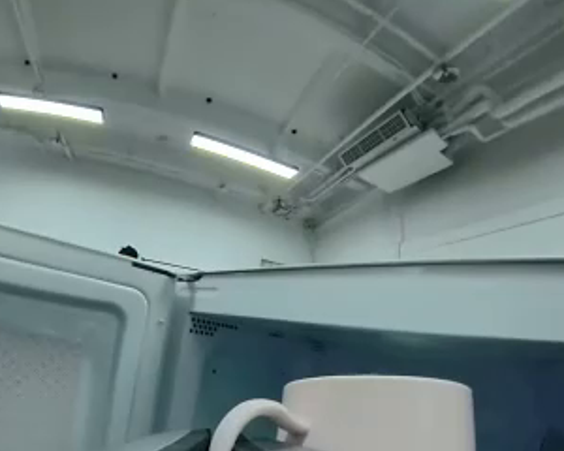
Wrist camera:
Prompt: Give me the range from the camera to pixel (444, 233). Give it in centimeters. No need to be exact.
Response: 280 cm

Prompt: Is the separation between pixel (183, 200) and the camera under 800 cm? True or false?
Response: true

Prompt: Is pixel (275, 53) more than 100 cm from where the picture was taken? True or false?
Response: true

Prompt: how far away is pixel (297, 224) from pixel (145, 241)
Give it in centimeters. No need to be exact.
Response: 245 cm

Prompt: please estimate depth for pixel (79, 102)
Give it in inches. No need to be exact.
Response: 107 in

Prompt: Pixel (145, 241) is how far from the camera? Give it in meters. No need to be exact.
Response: 3.64 m

